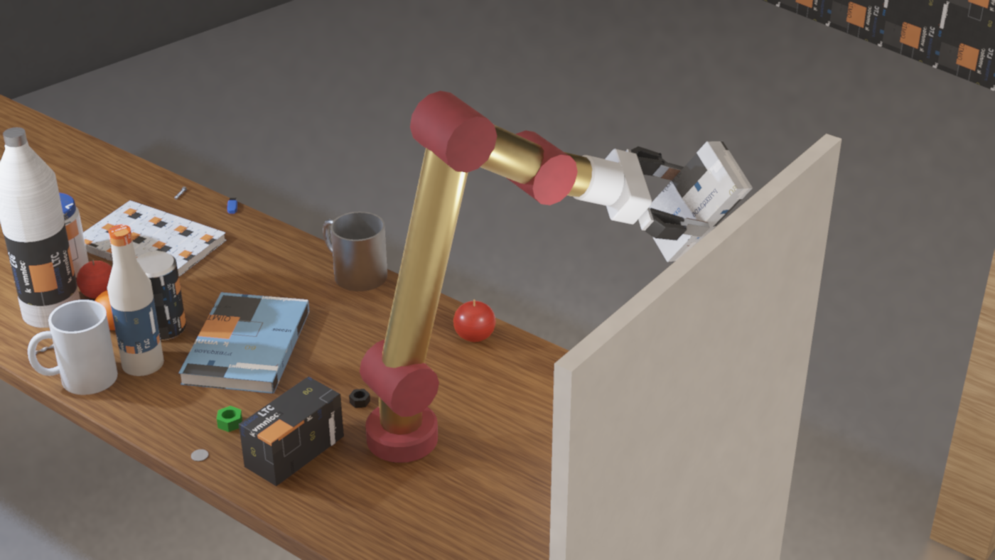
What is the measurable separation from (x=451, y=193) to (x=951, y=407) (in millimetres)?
1940

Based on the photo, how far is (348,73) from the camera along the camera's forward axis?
476.0cm

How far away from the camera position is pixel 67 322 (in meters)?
2.13

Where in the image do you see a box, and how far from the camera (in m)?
(701,194), 2.128 m

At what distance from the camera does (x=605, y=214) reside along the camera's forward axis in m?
4.07

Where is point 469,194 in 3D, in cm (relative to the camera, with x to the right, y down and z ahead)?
(-7.8, -23.8, 415.8)

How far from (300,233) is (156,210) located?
0.826 feet

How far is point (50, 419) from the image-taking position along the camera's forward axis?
3369 millimetres

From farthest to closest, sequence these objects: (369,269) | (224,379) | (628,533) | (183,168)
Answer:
(183,168) > (369,269) > (224,379) > (628,533)

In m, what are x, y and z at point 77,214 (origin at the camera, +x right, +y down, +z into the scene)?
(-0.652, -0.101, 2.323)

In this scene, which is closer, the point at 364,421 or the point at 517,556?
the point at 517,556

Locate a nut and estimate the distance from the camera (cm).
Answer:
(229, 418), 208.2 cm

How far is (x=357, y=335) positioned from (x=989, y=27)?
302.2cm

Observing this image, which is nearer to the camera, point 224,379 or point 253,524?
point 253,524

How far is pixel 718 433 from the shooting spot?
1772mm

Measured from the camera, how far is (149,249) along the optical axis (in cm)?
240.4

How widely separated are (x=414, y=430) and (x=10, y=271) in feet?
2.60

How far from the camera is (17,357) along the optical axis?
2198mm

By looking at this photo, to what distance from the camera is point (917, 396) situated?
342.8 centimetres
